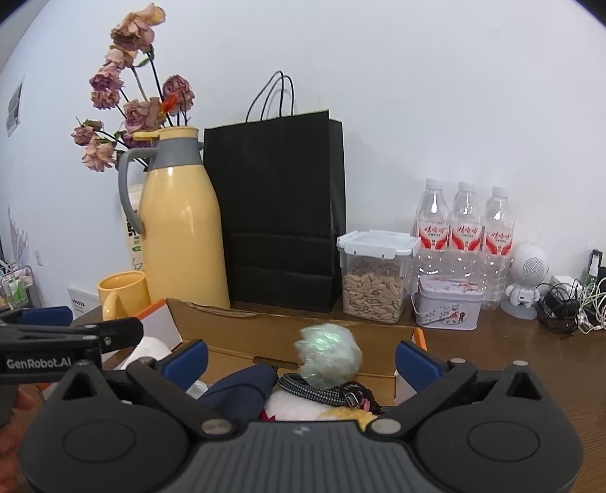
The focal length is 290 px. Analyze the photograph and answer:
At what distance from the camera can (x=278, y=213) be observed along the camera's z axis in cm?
47.3

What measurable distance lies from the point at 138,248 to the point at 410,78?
61.7 centimetres

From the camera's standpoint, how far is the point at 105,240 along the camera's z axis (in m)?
0.810

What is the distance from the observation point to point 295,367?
323mm

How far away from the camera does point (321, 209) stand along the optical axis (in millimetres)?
441

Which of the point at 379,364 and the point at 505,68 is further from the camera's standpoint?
the point at 505,68

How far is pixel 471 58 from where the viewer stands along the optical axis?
394mm

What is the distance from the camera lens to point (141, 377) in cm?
6.9

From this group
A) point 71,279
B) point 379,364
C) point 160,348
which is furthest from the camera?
point 71,279

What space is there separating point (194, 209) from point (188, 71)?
0.445 metres

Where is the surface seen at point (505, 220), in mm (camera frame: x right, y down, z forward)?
(353, -54, 412)

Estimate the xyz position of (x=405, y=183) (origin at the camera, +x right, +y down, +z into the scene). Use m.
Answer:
(0.187, -0.118, 0.501)

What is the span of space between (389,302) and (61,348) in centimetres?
40.7

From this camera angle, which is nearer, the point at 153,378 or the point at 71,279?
the point at 153,378

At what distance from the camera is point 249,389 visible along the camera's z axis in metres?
0.194

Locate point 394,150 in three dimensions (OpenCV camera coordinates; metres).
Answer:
(0.167, -0.179, 0.493)

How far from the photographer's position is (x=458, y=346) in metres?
0.349

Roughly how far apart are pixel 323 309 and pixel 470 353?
249 millimetres

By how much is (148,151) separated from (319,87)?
33.9 cm

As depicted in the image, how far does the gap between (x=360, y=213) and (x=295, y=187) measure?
0.154 m

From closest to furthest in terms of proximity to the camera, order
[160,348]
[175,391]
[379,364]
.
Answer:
[175,391] → [160,348] → [379,364]

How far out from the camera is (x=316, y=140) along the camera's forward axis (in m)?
0.417

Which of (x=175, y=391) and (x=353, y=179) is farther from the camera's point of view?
(x=353, y=179)
